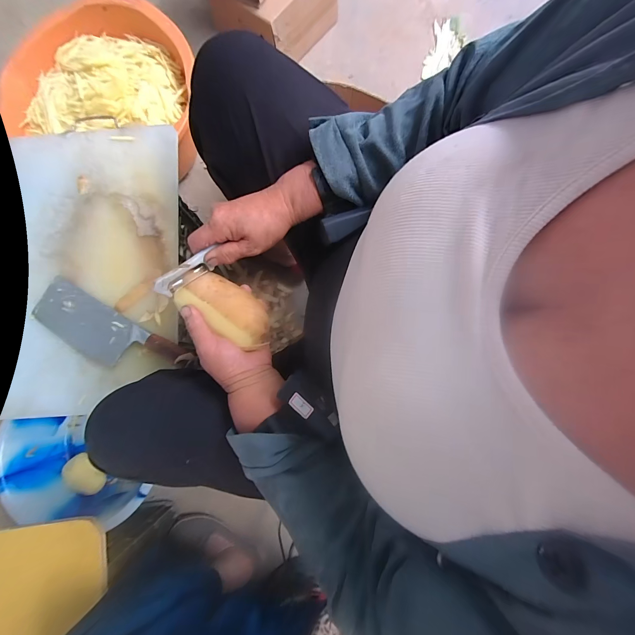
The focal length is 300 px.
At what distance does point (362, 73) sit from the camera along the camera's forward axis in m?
0.924

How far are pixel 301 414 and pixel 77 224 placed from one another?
61.2 cm

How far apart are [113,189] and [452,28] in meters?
1.085

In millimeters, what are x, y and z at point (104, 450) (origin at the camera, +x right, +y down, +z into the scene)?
(-232, 145, 323)

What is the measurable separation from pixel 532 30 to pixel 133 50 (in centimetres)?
93.2

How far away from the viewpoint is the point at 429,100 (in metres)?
0.284

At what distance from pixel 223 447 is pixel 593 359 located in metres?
0.321

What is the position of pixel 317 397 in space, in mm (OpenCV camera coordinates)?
(0, 77, 286)

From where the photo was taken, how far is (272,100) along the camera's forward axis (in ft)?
1.141

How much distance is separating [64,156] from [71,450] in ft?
2.329

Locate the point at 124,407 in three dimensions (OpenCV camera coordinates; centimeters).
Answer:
(-22.5, 10.4, 34.5)

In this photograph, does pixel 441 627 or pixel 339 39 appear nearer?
pixel 441 627

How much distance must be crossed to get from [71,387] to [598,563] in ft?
2.343

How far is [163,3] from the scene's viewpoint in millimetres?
1029

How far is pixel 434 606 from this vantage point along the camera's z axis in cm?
16.6

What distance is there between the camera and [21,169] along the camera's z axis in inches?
23.04

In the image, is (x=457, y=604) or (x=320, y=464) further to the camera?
(x=320, y=464)

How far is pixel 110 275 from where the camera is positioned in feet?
1.852

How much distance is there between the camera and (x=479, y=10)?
37.78 inches

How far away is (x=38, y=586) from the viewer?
0.498m

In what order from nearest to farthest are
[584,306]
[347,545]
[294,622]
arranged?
[584,306] → [347,545] → [294,622]

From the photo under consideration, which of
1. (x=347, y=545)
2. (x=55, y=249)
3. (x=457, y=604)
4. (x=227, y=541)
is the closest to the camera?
(x=457, y=604)

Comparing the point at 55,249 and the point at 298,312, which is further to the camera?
the point at 298,312
